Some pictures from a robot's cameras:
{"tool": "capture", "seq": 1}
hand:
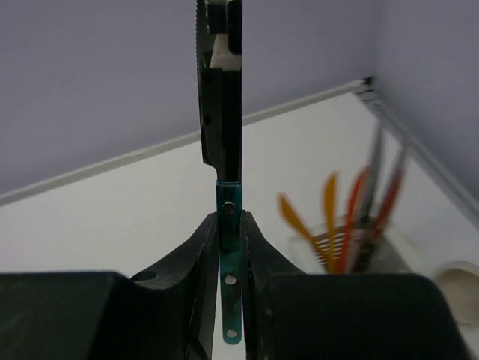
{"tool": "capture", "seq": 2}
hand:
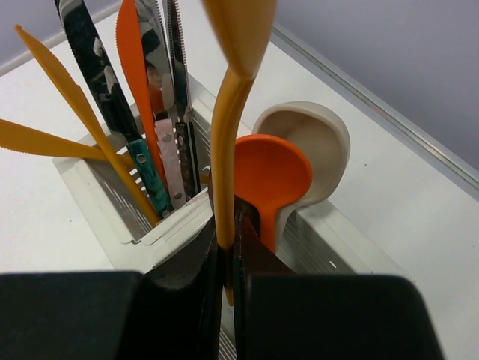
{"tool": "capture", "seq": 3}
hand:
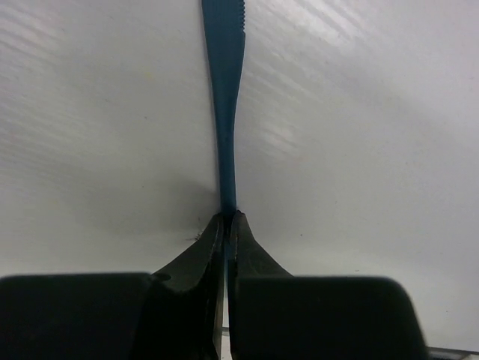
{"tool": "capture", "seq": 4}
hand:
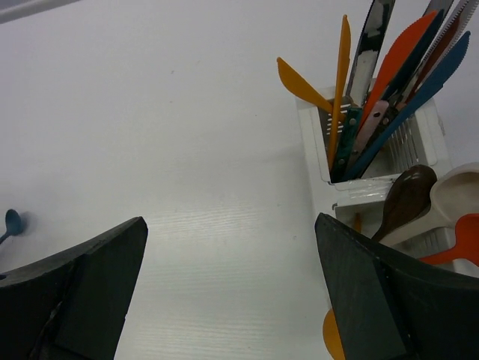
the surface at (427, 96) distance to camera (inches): 8.6
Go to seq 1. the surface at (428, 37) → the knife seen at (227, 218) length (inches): 24.1
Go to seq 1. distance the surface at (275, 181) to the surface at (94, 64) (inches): 14.8
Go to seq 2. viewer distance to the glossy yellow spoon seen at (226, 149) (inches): 3.4
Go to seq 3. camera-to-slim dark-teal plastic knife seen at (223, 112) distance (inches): 4.5
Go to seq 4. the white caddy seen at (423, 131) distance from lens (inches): 9.0
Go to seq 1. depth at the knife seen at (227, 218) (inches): 5.0
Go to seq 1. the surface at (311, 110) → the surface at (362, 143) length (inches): 5.2
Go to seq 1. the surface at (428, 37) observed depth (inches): 21.2
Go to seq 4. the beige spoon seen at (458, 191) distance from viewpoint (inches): 7.7
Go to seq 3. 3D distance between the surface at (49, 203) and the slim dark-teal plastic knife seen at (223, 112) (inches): 3.2
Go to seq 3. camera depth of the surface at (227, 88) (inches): 4.3
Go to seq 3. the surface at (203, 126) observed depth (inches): 4.6
